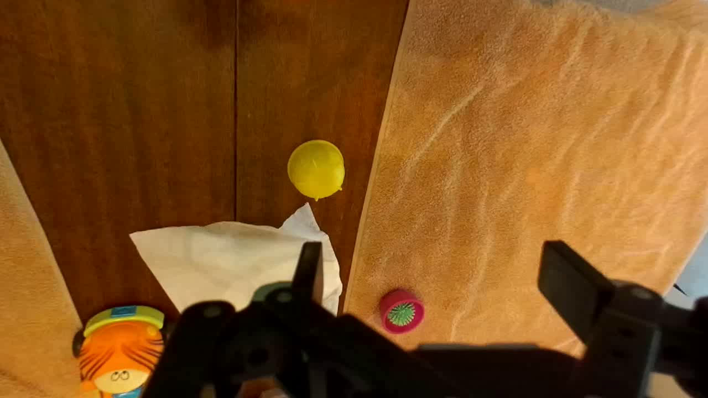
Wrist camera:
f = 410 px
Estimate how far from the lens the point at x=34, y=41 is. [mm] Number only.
309
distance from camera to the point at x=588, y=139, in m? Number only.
0.50
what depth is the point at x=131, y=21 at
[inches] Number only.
13
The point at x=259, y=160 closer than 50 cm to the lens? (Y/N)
Y.
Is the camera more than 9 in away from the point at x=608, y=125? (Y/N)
Y.
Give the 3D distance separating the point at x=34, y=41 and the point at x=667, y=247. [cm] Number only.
86
